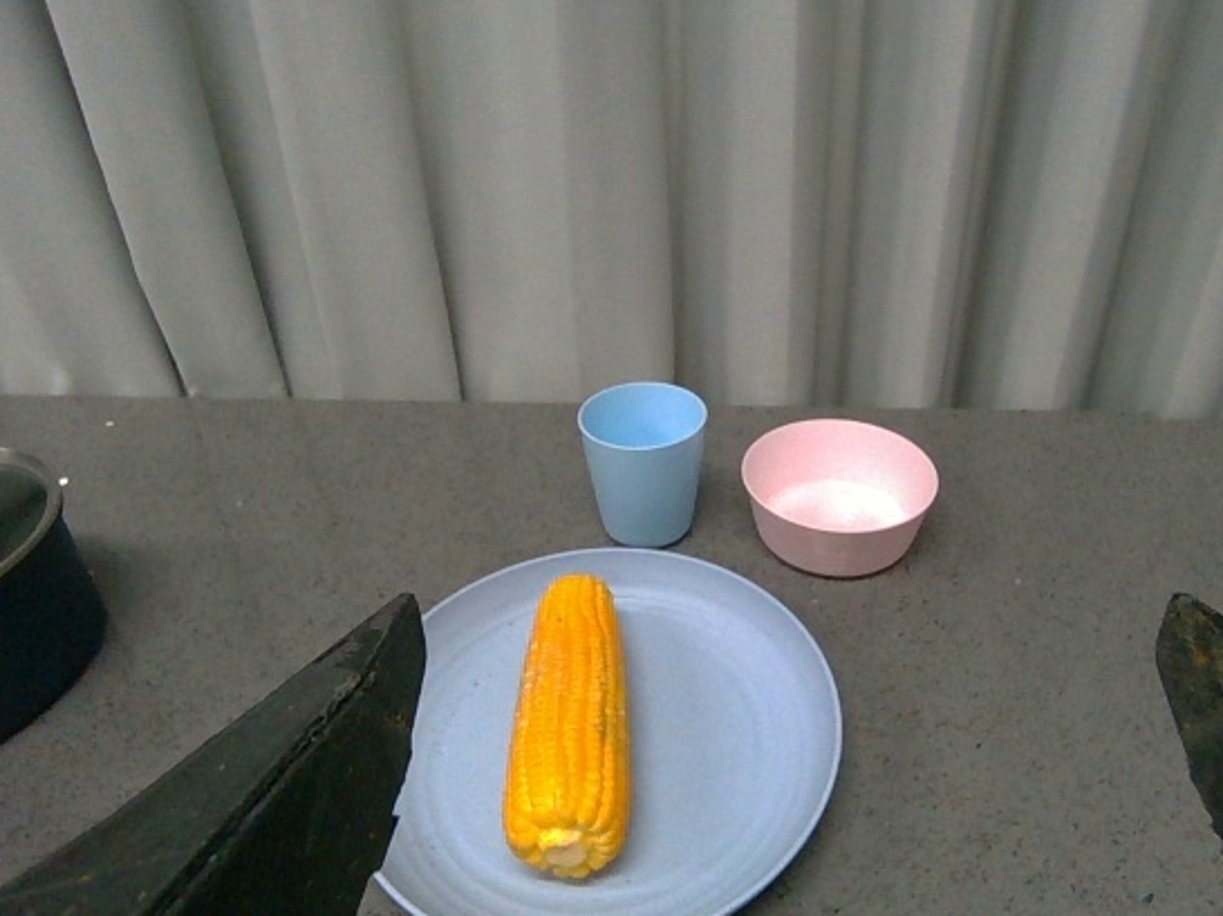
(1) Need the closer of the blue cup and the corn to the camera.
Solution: The corn, by the look of it.
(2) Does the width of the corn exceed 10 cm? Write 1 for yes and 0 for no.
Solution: 0
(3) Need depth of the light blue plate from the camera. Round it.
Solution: I'd estimate 41 cm.
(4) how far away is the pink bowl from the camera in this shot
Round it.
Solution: It's 59 cm away.
